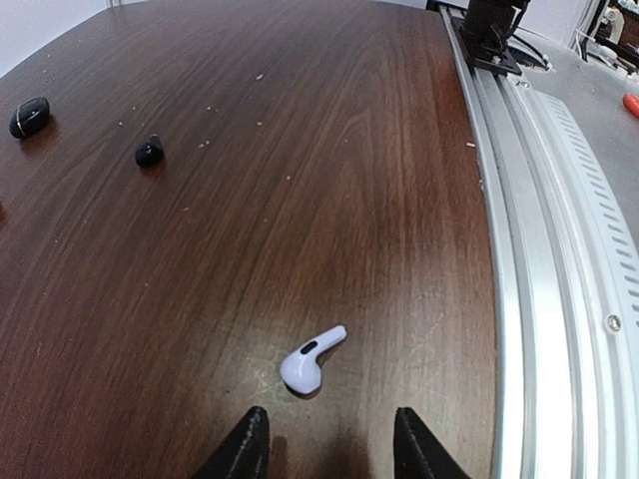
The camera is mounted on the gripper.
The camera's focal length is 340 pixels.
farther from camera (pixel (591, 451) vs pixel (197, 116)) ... pixel (197, 116)
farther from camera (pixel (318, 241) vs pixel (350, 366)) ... pixel (318, 241)
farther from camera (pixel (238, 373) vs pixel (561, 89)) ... pixel (561, 89)
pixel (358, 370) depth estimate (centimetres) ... 13
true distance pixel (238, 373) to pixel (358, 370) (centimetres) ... 5
